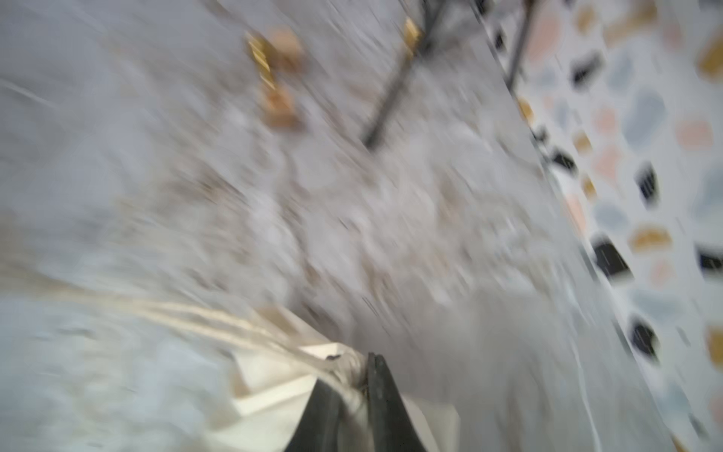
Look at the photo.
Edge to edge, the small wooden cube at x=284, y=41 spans 0.034 metres.
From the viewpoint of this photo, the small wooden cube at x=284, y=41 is 0.289 metres away.
